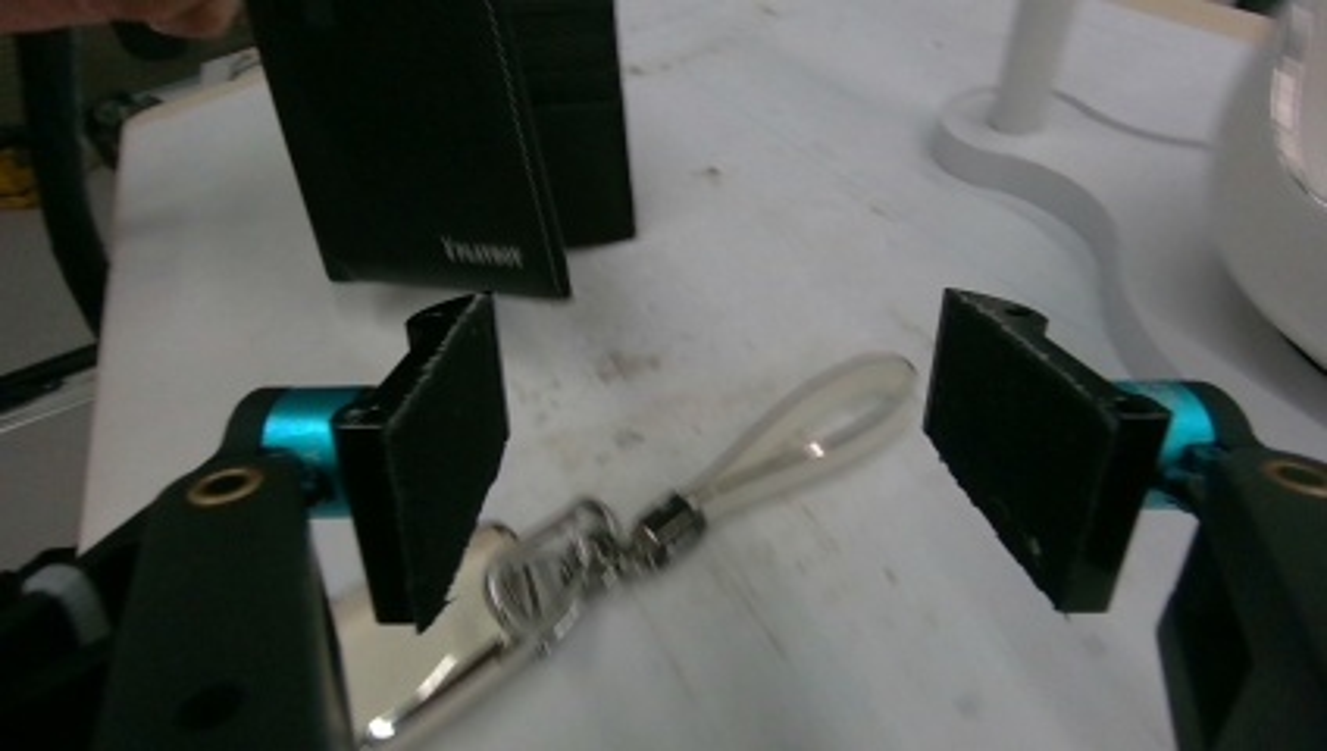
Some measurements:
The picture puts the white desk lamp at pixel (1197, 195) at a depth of 222 millimeters.
